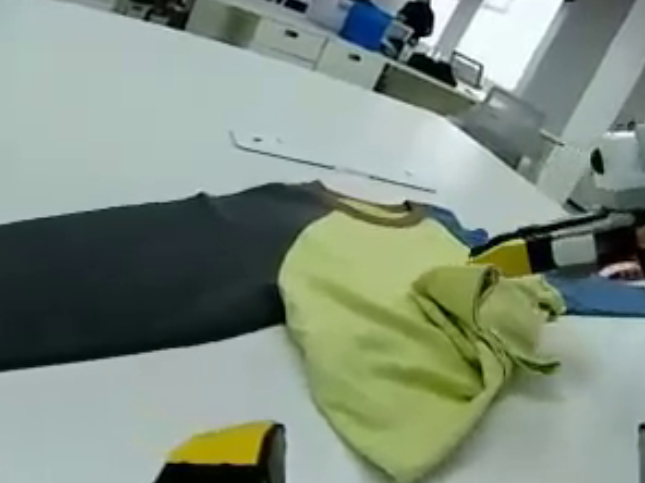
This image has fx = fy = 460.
- The spot at column 218, row 325 vs the spot at column 582, row 266: is the first one farther from the camera? Answer yes or no.
- no
- Which is farther from the spot the photo was taken from, the spot at column 506, row 140 or the spot at column 395, row 257?
- the spot at column 506, row 140
- How far does the camera sit from the spot at column 595, row 96?
- 3.718 m
- Could you estimate how far the spot at column 208, row 364 is from the camera?
- 0.235 m
